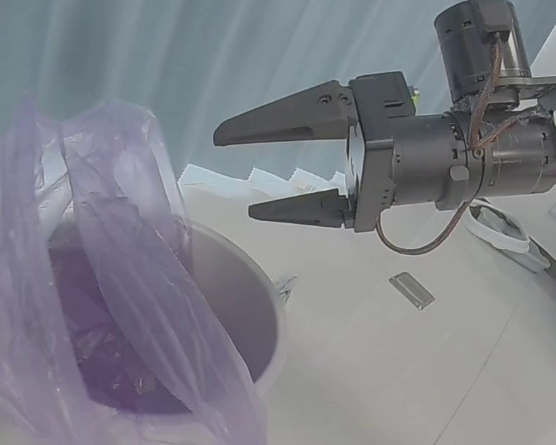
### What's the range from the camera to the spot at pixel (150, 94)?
It's 73 cm away.

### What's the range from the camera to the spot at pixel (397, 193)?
It's 22 cm away.

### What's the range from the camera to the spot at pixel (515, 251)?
It's 164 cm away.

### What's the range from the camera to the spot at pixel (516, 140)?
It's 20 cm away.

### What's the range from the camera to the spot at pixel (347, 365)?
It's 63 cm away.

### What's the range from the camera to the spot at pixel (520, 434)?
It's 66 cm away.

